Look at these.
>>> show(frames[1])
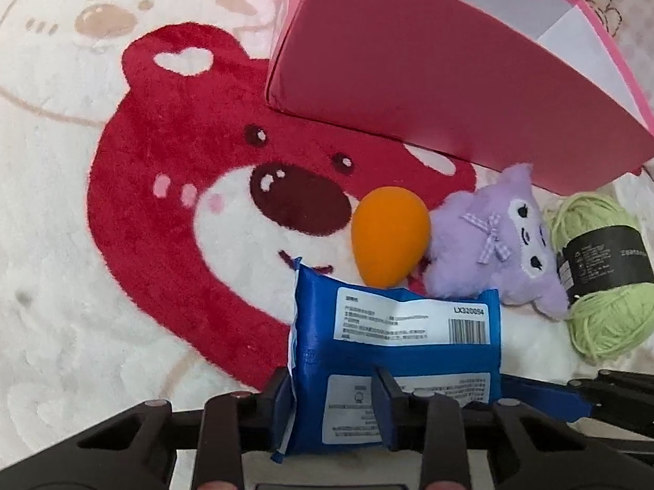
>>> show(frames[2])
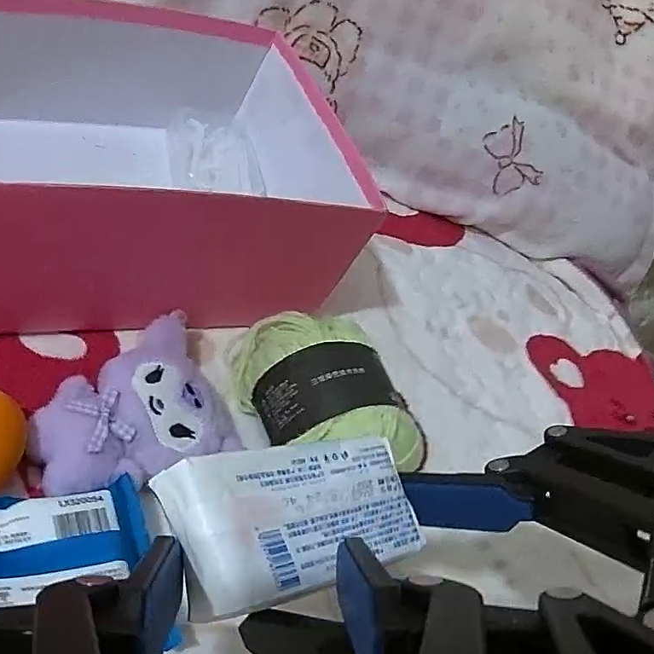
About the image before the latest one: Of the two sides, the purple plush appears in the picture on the right.
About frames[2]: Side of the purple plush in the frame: left.
